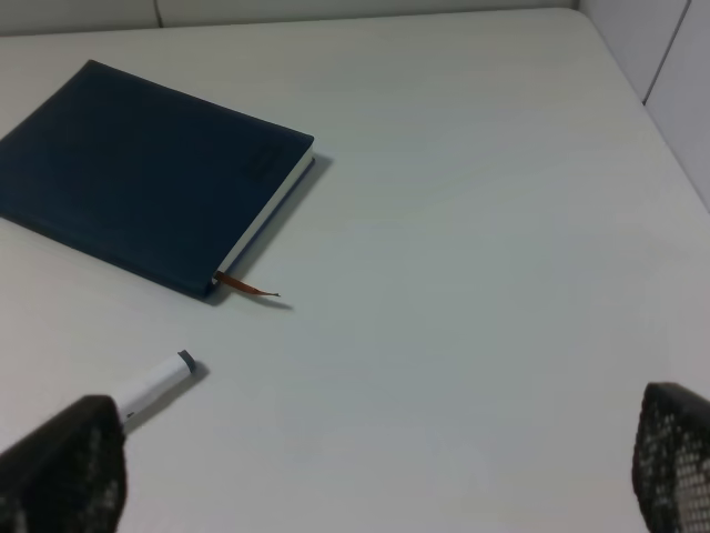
Give me the direct distance from point (510, 210) to point (357, 32). Measure in centimetres. Return JSON.

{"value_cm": 25.9}

Give me the direct distance from point (373, 229) to point (272, 305). Measure in centimetres. Return JSON.

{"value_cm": 9.8}

Give me the direct distance from point (202, 313) to point (631, 322). Measure in centimetres. Return JSON.

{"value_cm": 27.9}

When you look at this picture and think about how far things are from the camera, which would you say is nearer, point (357, 32) or point (202, 313)? Return JSON.

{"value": "point (202, 313)"}

Distance of point (272, 305) from camera < 70 centimeters? Return JSON.

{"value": true}

